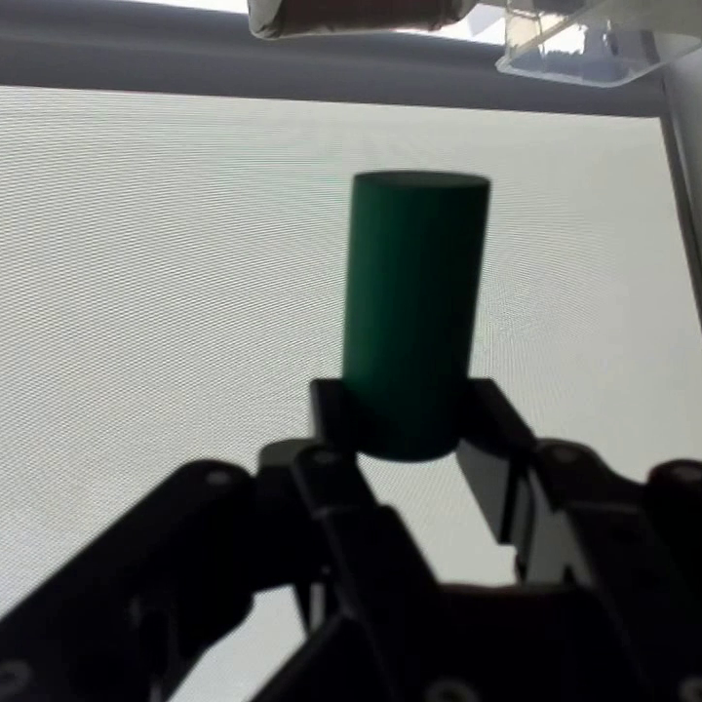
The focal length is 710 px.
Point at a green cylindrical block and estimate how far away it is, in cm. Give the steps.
Pixel: (417, 208)
Endpoints: (345, 311), (473, 320)
Span in the image = √((473 − 345)² + (320 − 311)²) = 128 px
Physical span ≈ 2.6 cm
Distance from the camera = focal length × physical span / span in the image = 710 × 2.6 / 128 = 14.4 cm
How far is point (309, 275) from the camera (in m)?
0.721
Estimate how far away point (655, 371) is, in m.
0.930
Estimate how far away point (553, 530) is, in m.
0.109
